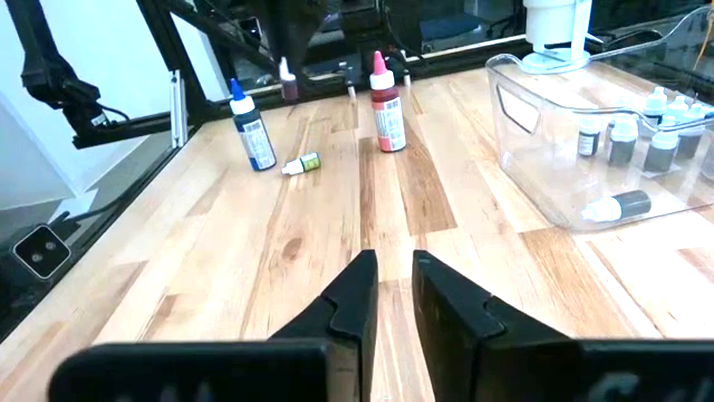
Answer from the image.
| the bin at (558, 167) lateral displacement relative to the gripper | Right by 15.6 centimeters |
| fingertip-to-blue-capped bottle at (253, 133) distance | 40.2 centimeters |
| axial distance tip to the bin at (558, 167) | 19.6 centimeters |
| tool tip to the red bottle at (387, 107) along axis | 35.2 centimeters |
